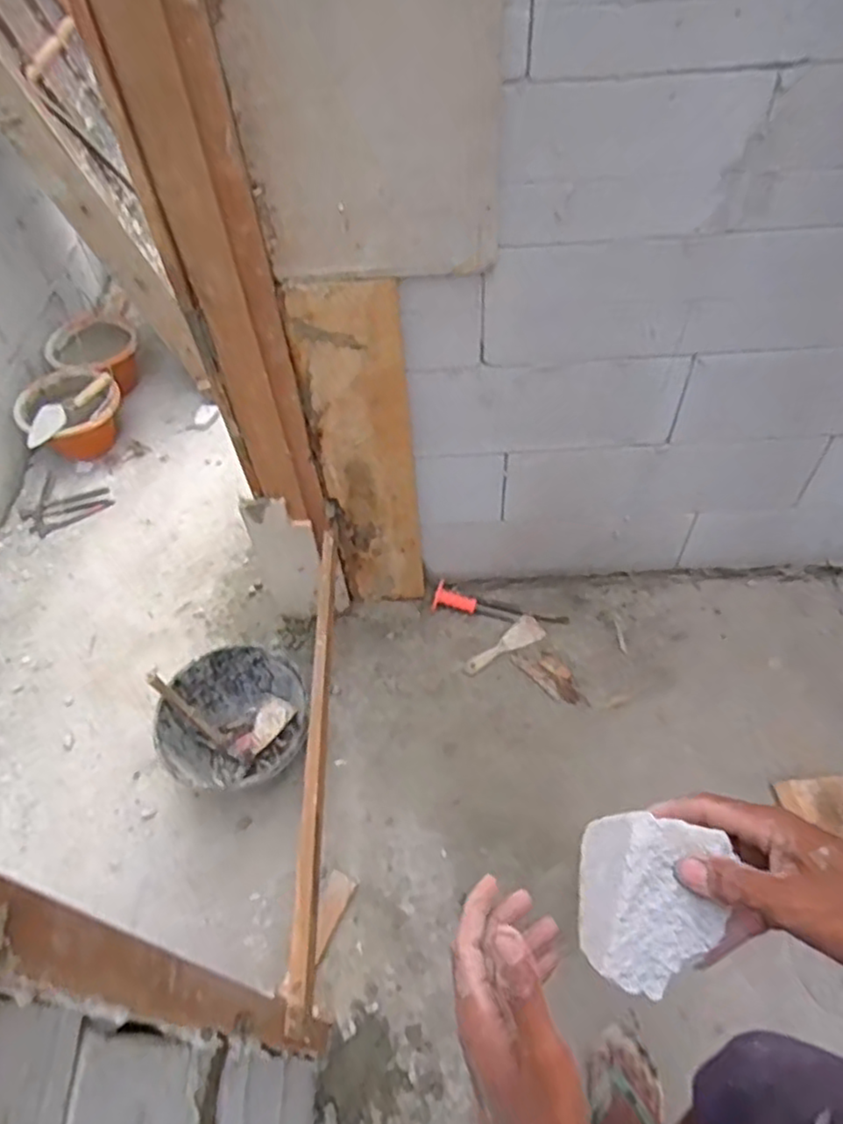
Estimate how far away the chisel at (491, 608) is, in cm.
159.4
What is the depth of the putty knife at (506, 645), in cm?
155.0
